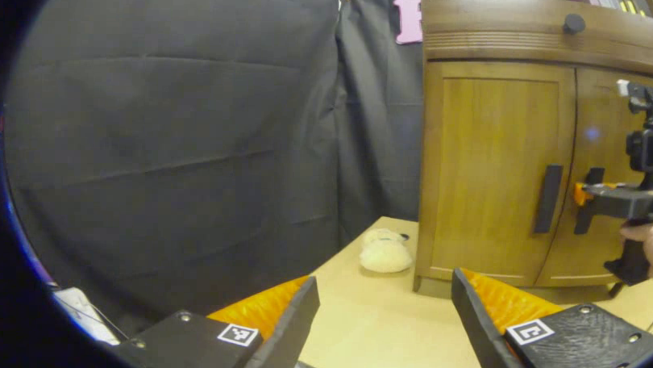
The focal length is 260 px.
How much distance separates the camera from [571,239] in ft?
0.94

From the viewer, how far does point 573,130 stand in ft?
0.78

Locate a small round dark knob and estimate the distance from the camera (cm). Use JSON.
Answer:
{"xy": [573, 23], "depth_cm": 16.5}

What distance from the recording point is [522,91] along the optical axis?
0.27m

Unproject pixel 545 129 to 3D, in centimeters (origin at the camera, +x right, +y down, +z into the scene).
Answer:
(31.5, -7.9, 26.6)

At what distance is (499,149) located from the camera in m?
0.32

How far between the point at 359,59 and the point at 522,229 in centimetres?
112.9

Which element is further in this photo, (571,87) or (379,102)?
(379,102)

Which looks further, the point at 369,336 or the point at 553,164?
the point at 369,336

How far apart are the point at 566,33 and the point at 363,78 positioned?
103.1 centimetres

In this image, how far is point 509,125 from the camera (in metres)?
0.30

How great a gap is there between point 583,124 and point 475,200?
22.8cm

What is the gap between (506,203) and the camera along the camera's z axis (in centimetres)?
33.9

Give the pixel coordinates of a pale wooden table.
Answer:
(377, 345)

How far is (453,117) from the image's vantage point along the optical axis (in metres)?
0.34

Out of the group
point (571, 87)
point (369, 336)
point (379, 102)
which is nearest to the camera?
point (571, 87)

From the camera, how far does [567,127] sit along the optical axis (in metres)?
0.24

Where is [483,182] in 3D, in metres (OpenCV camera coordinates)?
(0.241, 0.005, 0.348)

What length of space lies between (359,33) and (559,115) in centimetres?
113.8

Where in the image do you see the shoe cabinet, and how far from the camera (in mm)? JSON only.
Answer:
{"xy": [506, 176], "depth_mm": 324}
